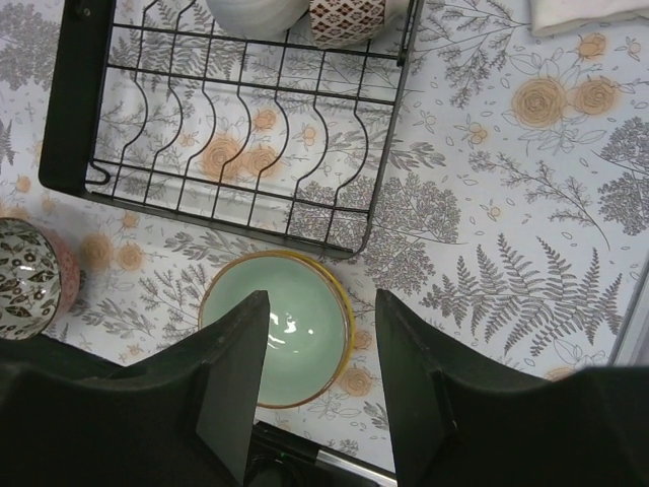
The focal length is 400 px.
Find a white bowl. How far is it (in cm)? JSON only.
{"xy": [250, 19], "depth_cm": 28.0}
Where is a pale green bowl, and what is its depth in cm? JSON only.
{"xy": [309, 330], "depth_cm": 32.8}
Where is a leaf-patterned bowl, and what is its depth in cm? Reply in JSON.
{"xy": [39, 268], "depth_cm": 42.0}
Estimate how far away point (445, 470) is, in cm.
6.9
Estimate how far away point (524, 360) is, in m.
0.333
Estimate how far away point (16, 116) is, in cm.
42.7
